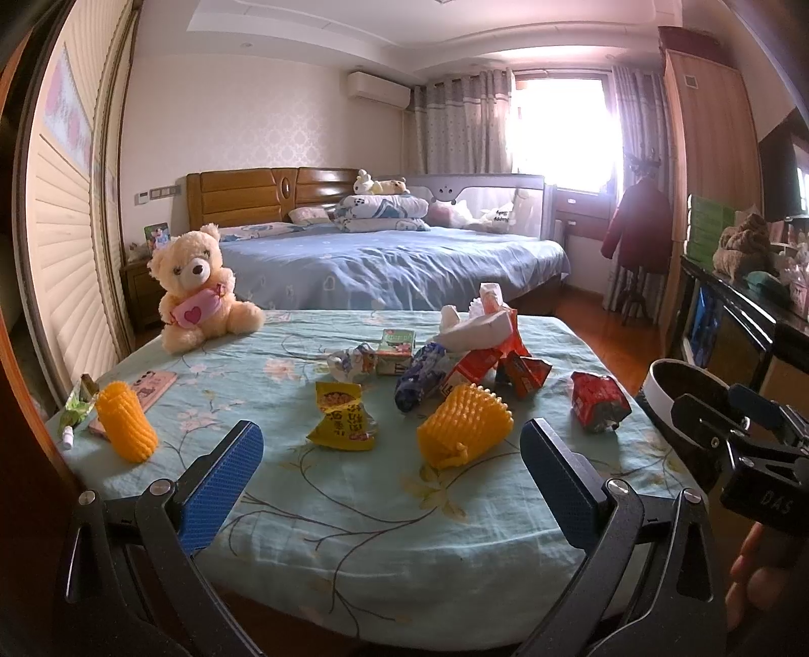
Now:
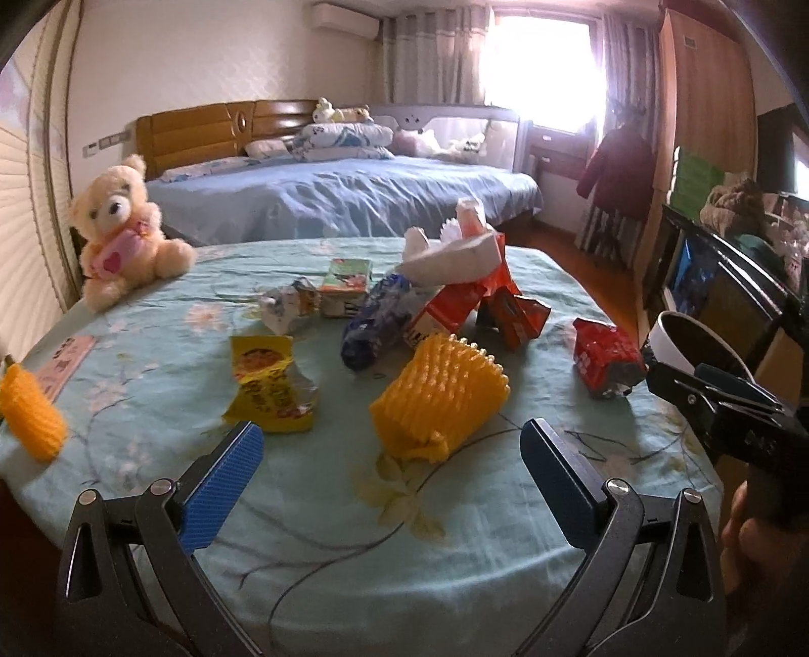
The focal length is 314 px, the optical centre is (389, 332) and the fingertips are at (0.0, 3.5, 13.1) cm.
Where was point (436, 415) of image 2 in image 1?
[460, 434]
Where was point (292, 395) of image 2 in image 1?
[362, 423]
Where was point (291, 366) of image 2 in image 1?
[361, 404]
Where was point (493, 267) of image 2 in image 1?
[506, 336]
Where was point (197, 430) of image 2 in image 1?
[284, 447]
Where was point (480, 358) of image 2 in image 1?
[491, 398]
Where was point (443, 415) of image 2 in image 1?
[465, 434]
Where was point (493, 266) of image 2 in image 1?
[506, 336]
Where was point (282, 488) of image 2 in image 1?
[353, 485]
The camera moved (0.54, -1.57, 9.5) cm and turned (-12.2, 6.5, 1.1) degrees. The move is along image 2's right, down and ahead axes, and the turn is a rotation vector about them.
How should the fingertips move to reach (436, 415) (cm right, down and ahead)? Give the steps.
Same point in image 1: (460, 434)
Lens distortion: too large to triangulate
Depth ≈ 15.7 cm
Right of the camera ≈ 2.4 cm
Down from the camera ≈ 4.3 cm
From the fingertips = (right, down, depth) − fingertips = (2.4, 4.3, 15.7) − (0.0, 3.5, 13.1) = (2.4, 0.8, 2.6) cm
Between the fingers? no
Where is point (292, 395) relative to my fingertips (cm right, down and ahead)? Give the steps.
Same point in image 1: (362, 423)
Lens distortion: small
Corrected for the turn = (362, 423) rotated by (12.2, -6.5, -1.1) degrees = (328, 355)
Disparity in y = 355 − 395 = -40 px
Pixels from centre = 355 − 332 = 23 px
Depth = (focal length × move down − pixels from centre × move ahead) / disparity = (314 × (-1.57) − 23 × 9.5) / (-40) = (-492.98 − 218.5) / (-40) = -711.48 / (-40) = 17.8 cm
Right of the camera ≈ -5.8 cm
Down from the camera ≈ 3.8 cm
From the fingertips = (right, down, depth) − fingertips = (-5.8, 3.8, 17.8) − (0.0, 3.5, 13.1) = (-5.8, 0.3, 4.7) cm
Between the fingers? no
